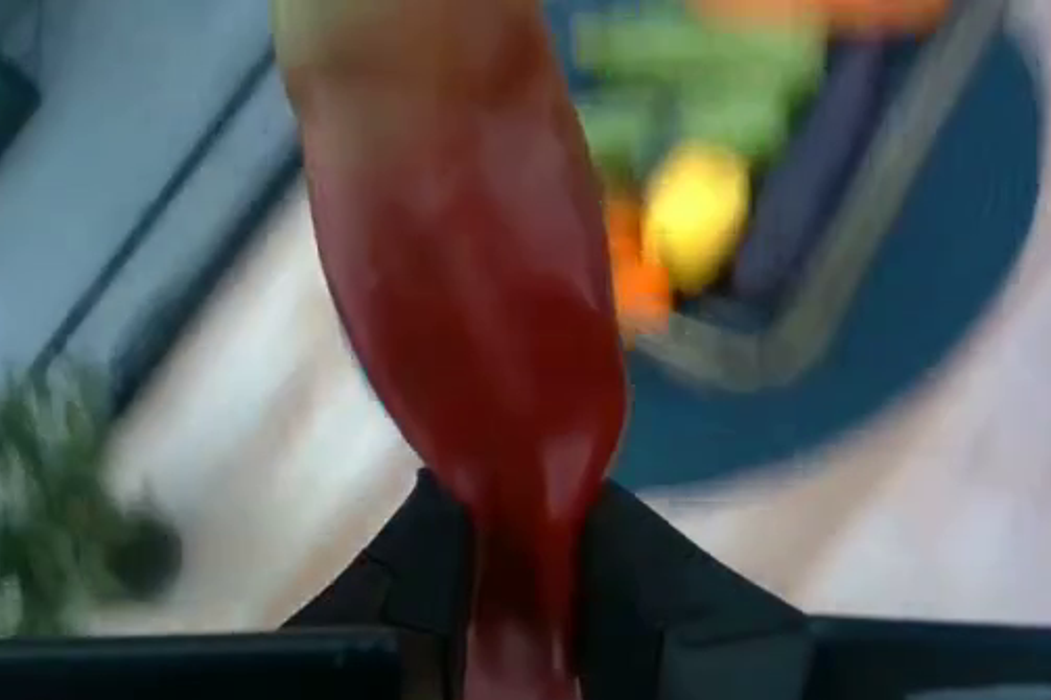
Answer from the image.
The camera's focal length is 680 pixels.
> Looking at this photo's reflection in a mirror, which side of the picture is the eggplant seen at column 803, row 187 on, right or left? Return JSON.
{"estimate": "left"}
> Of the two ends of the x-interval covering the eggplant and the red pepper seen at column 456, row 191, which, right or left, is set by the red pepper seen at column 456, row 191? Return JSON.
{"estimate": "left"}
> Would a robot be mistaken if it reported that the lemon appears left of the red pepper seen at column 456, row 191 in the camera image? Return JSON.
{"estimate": "yes"}
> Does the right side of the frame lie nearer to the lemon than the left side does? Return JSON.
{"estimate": "yes"}
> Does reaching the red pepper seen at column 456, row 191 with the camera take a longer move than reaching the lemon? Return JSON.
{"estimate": "no"}
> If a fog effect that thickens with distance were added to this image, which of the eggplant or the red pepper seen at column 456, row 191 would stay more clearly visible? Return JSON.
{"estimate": "the red pepper"}
